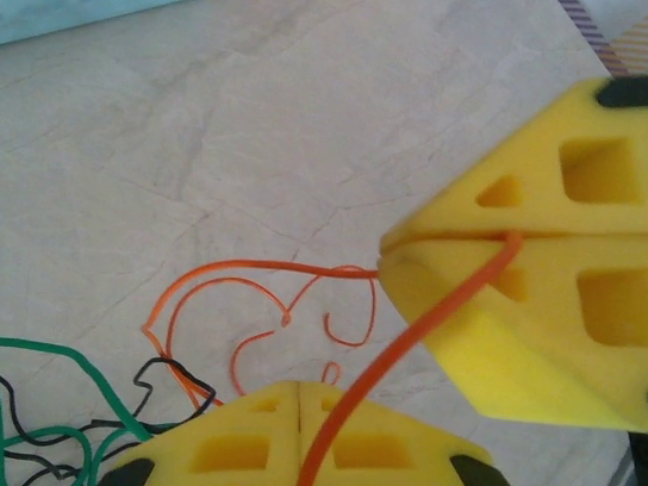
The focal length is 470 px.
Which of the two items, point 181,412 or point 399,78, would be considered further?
point 399,78

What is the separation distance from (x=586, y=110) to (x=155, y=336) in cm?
19.8

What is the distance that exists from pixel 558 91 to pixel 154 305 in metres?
0.418

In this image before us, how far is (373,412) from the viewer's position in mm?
78

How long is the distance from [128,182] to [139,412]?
0.111 m

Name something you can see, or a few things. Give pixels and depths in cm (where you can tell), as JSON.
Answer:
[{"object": "green cable", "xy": [41, 348]}, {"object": "thin orange cable", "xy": [446, 306]}, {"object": "desk", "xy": [279, 122], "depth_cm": 28.8}]

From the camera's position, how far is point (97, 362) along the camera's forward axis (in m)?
0.202

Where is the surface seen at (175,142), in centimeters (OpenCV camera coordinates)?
(-8.2, -5.5, 25.1)

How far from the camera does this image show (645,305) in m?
0.065

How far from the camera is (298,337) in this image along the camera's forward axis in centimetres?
25.0

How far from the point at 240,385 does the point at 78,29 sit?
0.210 meters

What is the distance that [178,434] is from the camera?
0.070 meters

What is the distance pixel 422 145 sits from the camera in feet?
1.117

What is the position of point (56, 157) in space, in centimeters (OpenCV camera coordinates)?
(-13.1, -4.2, 22.0)

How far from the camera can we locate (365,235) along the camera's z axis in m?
0.292

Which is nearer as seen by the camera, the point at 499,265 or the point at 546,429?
the point at 499,265

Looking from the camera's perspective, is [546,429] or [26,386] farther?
[546,429]

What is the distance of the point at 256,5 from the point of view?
30.9cm
